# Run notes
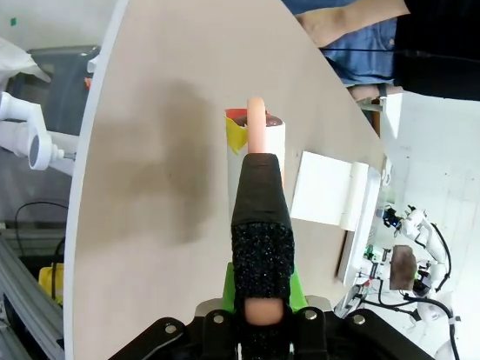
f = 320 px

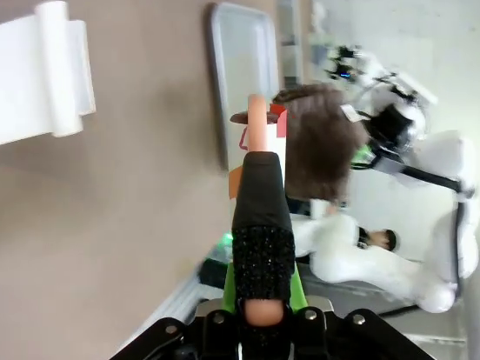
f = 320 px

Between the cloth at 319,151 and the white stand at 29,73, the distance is 34 centimeters.
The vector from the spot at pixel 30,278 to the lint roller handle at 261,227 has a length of 30 centimeters.
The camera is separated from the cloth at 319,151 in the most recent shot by 40 centimeters.
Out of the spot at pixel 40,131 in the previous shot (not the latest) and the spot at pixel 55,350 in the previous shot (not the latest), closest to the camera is the spot at pixel 40,131 in the previous shot (not the latest).
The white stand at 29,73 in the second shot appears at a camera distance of 21 centimeters.
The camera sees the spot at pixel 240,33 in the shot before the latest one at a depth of 29 centimeters.
